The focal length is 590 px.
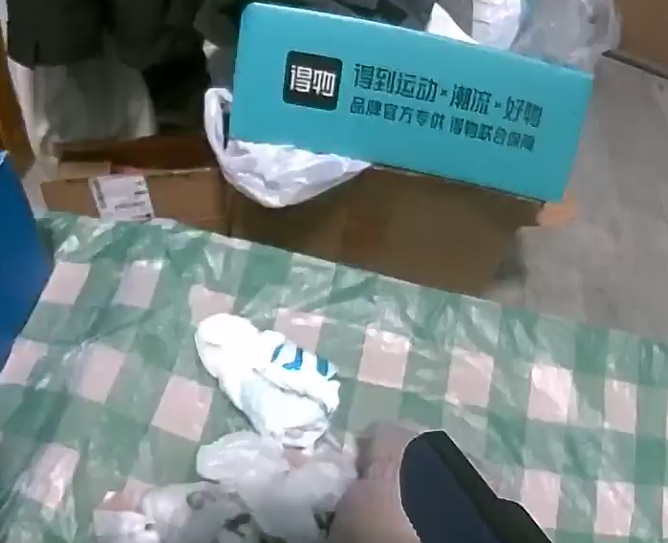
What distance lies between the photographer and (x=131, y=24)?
56.9cm

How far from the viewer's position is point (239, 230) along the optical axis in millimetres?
759

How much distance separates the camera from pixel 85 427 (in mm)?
305

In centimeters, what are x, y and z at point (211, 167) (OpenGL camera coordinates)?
(-16.0, 13.9, -76.6)

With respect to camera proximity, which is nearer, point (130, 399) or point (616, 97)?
point (130, 399)

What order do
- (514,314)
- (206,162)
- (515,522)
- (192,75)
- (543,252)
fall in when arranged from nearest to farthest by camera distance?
(515,522) < (514,314) < (206,162) < (192,75) < (543,252)

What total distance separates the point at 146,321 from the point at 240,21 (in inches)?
12.04

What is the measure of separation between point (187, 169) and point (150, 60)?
0.622 feet

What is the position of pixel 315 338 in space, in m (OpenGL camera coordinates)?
(-0.011, -0.043, -0.380)

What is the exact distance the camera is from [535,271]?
3.152 feet

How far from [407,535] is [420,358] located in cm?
14.2

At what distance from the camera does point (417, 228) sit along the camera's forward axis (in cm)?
65.6

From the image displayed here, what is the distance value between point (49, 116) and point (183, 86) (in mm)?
234

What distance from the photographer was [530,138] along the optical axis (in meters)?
0.550

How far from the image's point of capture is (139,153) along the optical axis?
0.808 metres

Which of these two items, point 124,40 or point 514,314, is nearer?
point 514,314

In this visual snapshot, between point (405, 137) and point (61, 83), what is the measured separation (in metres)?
0.504

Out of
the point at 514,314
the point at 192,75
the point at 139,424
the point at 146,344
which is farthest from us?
the point at 192,75

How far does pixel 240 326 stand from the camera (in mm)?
340

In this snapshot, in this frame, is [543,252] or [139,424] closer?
[139,424]

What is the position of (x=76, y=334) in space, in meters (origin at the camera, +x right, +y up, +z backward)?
(-0.161, -0.040, -0.345)

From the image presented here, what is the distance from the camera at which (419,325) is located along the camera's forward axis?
1.281ft

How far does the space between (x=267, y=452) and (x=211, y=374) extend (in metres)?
0.068
